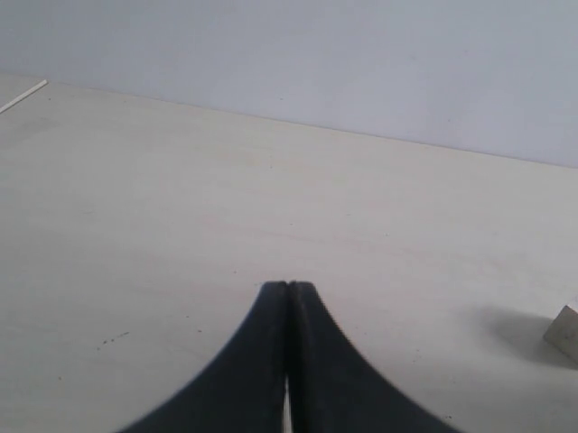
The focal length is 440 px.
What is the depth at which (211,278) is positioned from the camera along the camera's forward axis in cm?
38.1

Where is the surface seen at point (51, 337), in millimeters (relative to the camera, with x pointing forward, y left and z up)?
(310, 163, -98)

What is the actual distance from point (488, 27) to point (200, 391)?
2.106 ft

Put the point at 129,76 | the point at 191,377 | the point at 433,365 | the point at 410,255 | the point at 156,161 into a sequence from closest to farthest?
the point at 191,377 → the point at 433,365 → the point at 410,255 → the point at 156,161 → the point at 129,76

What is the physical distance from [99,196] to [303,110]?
0.330 meters

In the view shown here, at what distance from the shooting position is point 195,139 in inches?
23.07

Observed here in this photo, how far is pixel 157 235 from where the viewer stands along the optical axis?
1.362 ft

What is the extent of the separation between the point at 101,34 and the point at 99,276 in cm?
40.1

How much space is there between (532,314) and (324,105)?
1.278 feet

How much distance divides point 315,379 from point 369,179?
1.678 feet

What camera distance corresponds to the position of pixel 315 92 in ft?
2.138

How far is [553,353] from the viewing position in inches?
14.60

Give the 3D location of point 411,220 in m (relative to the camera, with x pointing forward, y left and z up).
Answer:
(0.504, -0.141, -0.027)

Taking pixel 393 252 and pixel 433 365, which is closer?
pixel 433 365

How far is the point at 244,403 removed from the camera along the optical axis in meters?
0.065

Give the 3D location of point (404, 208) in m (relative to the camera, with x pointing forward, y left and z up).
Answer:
(0.522, -0.137, -0.014)

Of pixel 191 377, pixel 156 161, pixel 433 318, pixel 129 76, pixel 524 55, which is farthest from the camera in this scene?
pixel 129 76

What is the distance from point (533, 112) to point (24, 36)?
73.2 centimetres

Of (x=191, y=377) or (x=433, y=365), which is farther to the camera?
(x=433, y=365)

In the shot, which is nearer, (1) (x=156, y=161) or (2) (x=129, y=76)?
(1) (x=156, y=161)

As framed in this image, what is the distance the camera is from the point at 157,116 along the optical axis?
0.625 metres

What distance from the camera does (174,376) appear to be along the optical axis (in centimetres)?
30.0

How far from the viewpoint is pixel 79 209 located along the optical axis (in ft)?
1.412
